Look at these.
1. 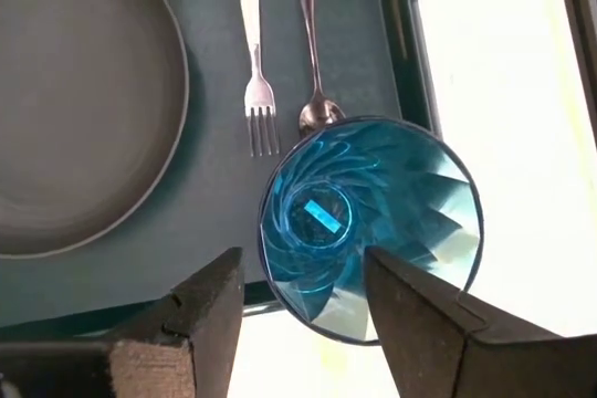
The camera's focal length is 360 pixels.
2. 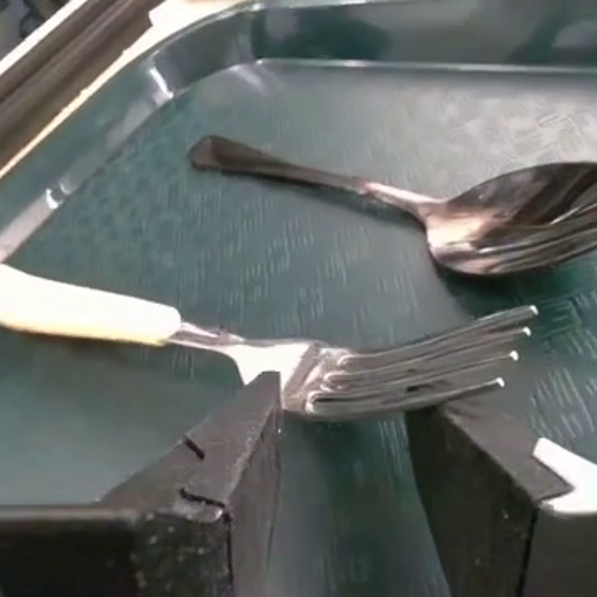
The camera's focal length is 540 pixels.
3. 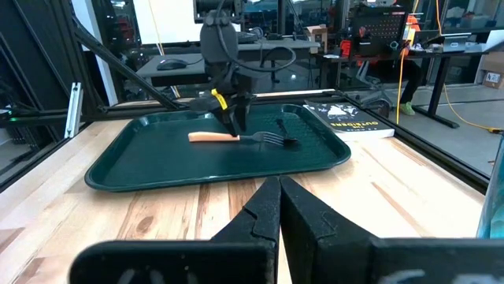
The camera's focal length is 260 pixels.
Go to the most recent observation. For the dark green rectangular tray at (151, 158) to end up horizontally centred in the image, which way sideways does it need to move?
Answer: right
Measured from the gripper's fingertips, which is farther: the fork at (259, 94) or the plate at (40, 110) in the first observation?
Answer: the plate
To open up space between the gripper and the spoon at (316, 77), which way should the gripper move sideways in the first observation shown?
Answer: left
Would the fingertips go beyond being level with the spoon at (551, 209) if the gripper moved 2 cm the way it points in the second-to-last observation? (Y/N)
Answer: N
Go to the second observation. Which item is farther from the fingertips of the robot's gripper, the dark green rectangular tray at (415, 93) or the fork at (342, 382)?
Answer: the dark green rectangular tray
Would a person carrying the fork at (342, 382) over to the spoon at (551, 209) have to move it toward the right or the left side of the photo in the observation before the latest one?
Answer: right
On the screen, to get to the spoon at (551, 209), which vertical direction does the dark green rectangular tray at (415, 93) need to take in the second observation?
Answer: down
